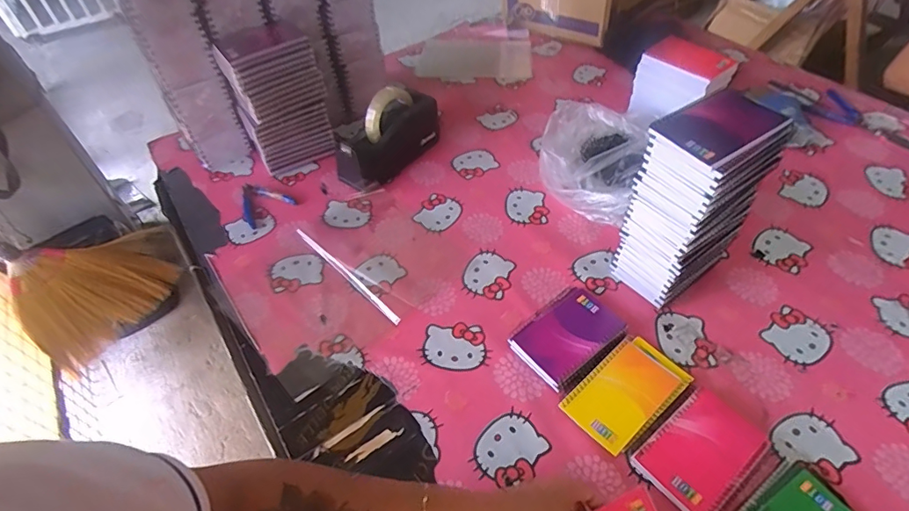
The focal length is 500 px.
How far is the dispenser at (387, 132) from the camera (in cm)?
87.5
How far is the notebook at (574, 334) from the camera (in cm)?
64.5
